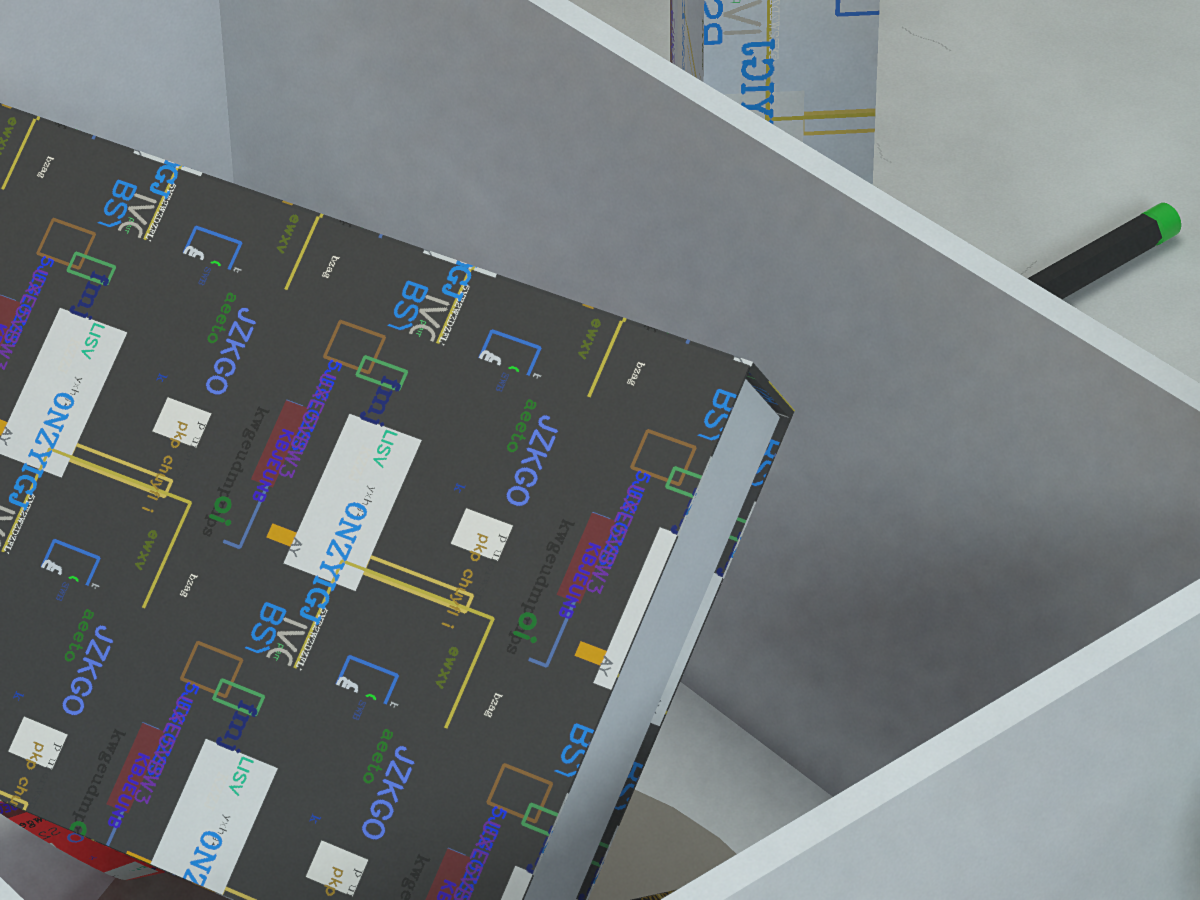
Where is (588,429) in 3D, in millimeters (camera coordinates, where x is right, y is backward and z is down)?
(-2, -734, -4)

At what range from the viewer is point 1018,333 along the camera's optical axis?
77.7 centimetres

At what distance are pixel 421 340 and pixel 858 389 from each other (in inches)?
4.74

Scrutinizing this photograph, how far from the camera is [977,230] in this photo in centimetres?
109.7

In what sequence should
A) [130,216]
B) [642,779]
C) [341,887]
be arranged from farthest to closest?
[642,779] → [130,216] → [341,887]

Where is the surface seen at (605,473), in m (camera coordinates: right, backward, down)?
(0.001, -0.730, 0.004)

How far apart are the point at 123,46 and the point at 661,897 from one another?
29.9cm

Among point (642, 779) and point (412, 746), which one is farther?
point (642, 779)

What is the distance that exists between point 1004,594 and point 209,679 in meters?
0.178

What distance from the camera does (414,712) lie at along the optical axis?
728mm

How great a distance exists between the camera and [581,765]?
722 mm

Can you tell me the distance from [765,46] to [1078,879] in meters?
0.254

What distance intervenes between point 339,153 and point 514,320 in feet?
0.754

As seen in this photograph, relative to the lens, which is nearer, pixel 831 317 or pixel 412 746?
pixel 412 746

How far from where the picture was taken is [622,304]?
889mm

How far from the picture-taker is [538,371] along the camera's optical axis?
29.15 inches

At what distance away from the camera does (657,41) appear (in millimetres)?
1181

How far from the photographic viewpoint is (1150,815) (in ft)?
2.353

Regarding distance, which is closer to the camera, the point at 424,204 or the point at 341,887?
the point at 341,887

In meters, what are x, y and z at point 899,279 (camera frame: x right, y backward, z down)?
(0.062, -0.801, -0.035)

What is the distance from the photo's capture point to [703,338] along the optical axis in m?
0.868

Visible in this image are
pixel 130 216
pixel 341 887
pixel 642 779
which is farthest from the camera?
pixel 642 779

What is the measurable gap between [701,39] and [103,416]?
7.84 inches
